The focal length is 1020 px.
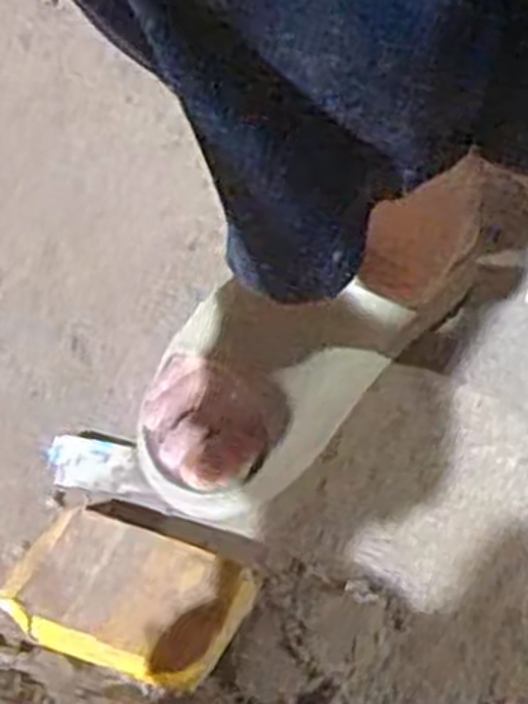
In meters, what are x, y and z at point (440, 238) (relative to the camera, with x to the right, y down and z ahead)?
(0.084, -0.053, 0.489)

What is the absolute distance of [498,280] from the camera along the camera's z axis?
1.942 ft

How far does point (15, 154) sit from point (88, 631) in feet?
1.148

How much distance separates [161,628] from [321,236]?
0.180 metres

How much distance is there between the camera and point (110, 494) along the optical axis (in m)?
0.495

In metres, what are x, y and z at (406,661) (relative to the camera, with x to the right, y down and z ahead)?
(0.062, 0.134, 0.428)

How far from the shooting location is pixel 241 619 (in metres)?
0.429

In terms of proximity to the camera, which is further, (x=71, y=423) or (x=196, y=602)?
(x=71, y=423)

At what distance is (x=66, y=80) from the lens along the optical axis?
72.4 cm

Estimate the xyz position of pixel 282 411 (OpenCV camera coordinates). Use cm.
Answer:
(0.9, 2.8, 47.7)

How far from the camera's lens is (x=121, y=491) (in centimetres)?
49.5

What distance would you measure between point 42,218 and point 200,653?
12.30 inches

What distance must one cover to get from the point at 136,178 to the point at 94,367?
0.490ft

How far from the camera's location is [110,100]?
0.700 m

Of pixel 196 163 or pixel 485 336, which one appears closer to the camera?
pixel 485 336

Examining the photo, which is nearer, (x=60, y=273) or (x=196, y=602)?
(x=196, y=602)

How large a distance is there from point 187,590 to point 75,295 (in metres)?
0.218

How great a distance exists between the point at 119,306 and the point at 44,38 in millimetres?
278

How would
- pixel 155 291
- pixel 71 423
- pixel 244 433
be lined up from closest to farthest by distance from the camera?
pixel 244 433 → pixel 71 423 → pixel 155 291

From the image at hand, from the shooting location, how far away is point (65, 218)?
628 mm

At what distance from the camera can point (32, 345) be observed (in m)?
0.564

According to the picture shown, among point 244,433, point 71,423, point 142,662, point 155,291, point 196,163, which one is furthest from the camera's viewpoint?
point 196,163

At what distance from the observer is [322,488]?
0.487 metres
